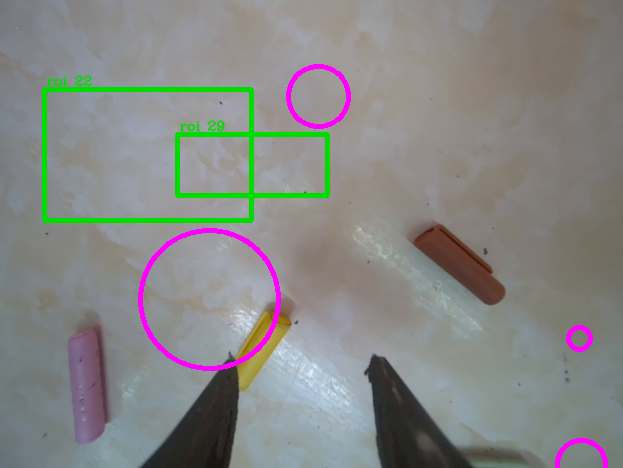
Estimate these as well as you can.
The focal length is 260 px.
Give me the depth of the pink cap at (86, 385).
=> Its depth is about 14.0 cm.
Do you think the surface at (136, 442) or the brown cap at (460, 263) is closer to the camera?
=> The brown cap at (460, 263) is nearer.
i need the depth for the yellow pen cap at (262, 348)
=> I'd say 13.0 cm.
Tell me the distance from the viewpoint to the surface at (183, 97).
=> It's 12.5 cm away.
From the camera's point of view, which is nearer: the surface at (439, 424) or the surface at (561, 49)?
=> The surface at (561, 49).
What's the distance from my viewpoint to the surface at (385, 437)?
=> Close to 6.6 cm.
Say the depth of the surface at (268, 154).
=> Somewhere near 12.6 cm.
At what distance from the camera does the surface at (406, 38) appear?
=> The surface at (406, 38) sits about 11.4 cm away.
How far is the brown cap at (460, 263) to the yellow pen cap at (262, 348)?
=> It's about 9.9 cm.
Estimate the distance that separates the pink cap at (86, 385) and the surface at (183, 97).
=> Best guess: 15.2 cm.
